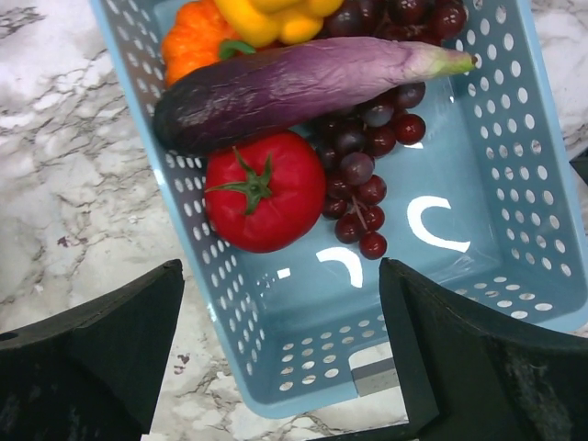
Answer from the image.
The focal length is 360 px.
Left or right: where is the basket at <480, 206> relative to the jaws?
From what I can see, right.
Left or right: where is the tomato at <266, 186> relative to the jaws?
From what I can see, left.
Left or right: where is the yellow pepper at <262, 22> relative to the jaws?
From what I can see, left.
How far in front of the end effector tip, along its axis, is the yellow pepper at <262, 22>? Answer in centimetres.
Approximately 11.2 centimetres.
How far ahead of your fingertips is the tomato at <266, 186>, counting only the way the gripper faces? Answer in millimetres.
71 millimetres or so.
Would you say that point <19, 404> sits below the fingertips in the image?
Yes.
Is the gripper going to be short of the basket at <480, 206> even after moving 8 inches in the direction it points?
No.
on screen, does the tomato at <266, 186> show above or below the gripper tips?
The tomato at <266, 186> appears above the gripper tips in the picture.
